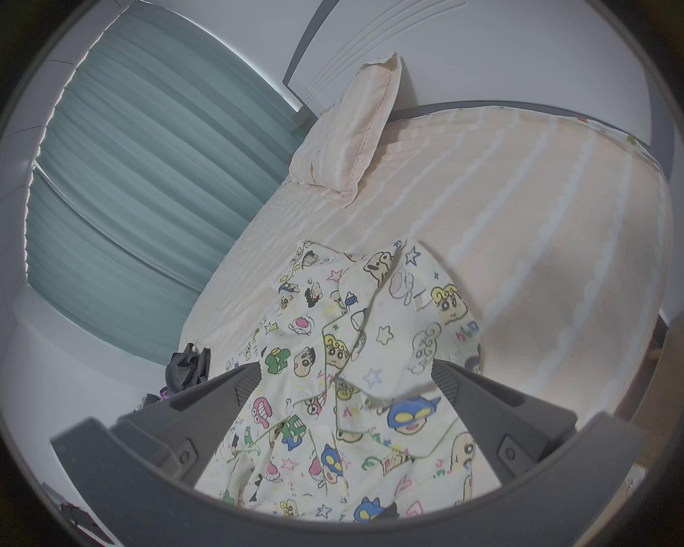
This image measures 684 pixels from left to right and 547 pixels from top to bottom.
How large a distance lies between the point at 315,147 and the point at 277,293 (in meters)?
0.509

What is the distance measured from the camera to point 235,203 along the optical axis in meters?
1.303

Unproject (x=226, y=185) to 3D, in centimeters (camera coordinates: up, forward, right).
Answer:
(68.0, 120.2, -89.2)

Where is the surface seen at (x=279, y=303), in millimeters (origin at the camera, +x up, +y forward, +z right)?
(-65, 381, -134)

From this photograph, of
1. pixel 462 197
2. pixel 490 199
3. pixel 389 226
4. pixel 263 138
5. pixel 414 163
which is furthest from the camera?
pixel 263 138

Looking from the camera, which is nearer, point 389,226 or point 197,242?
point 389,226

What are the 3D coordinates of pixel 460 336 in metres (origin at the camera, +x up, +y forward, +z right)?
(-0.055, 0.138, 0.104)

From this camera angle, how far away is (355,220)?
0.367 meters

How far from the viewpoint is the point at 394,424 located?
125 millimetres

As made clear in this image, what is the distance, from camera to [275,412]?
23.6 centimetres

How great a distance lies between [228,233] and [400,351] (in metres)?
1.642

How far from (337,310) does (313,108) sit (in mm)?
1176

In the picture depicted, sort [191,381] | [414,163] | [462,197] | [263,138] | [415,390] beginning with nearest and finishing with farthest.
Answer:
1. [415,390]
2. [462,197]
3. [414,163]
4. [191,381]
5. [263,138]

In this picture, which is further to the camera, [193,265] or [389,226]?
[193,265]

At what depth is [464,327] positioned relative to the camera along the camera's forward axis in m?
0.137

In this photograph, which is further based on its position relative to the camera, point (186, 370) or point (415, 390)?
point (186, 370)

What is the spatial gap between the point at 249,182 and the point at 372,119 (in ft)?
4.090

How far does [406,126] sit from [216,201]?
1.430 metres

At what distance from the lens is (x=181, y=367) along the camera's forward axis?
1.647 feet

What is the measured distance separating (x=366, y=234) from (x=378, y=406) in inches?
10.34

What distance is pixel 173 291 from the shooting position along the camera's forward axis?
140.6cm

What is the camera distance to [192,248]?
1.308 m

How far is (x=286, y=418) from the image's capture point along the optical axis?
0.231 metres
